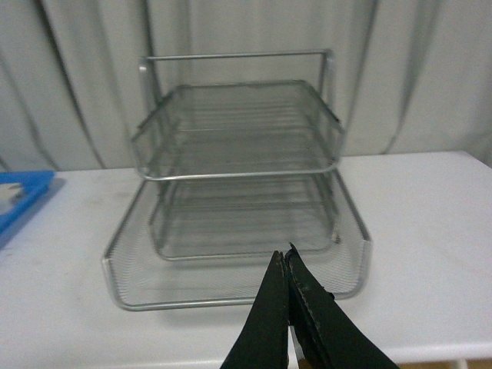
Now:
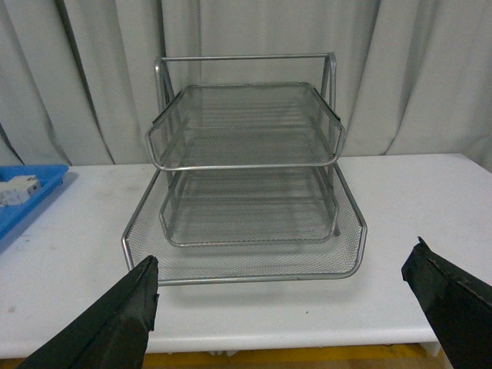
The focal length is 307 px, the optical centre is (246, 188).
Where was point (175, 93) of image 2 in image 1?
[164, 94]
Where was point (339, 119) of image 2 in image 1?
[338, 120]
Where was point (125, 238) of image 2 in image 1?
[106, 257]
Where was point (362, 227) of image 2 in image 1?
[365, 241]
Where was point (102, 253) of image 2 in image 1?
[89, 267]
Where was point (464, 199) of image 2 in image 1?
[470, 201]
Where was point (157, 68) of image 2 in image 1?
[143, 68]
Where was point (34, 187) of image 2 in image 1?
[18, 196]
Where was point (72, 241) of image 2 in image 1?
[57, 254]
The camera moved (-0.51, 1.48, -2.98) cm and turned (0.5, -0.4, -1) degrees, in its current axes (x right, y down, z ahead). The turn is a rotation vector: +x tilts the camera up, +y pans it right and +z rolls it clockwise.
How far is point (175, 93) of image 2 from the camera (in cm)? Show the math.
Match in image 1: (164, 94)
Lens distortion: small
Corrected for the turn = (164, 94) rotated by (-0.5, 0.4, 1) degrees = (168, 96)
Shift in x = 168 - 175 = -7 px, too small to triangulate
Depth by eye ≈ 65.2 cm
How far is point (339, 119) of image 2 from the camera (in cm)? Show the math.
Match in image 1: (338, 120)
Lens distortion: small
Corrected for the turn = (338, 120) rotated by (-0.5, 0.4, 1) degrees = (341, 124)
Shift in y = 124 - 119 = 5 px, too small to triangulate
Depth by eye ≈ 42.1 cm
